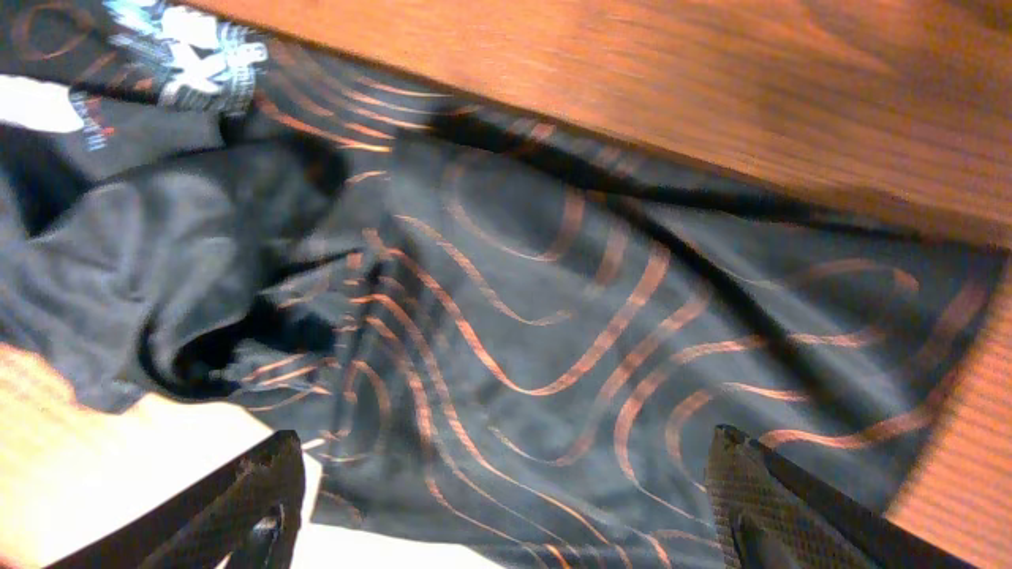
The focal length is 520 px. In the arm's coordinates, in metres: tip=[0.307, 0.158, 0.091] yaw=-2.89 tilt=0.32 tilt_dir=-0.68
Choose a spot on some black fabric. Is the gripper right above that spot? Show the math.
Black fabric: at (486, 297)
Spot straight below the gripper: (556, 329)
Error right in the image ≈ -0.026 m
Error up in the image ≈ 0.011 m
Image right, in the arm's axes = (cos(yaw), sin(yaw)) = (cos(-2.89), sin(-2.89)) = (-0.969, -0.249)
Image up, in the arm's axes = (-sin(yaw), cos(yaw)) = (0.249, -0.969)
Move = error right × image right + error up × image up = -0.026 × (-0.969, -0.249) + 0.011 × (0.249, -0.969) = (0.028, -0.004) m
Goal = tip + move = (0.307, 0.158) + (0.028, -0.004) = (0.335, 0.154) m
Distance to move = √(0.028² + (-0.004)²) = 0.028 m
Lined up (within 0.02 m)? 0.028 ≥ 0.02, so no
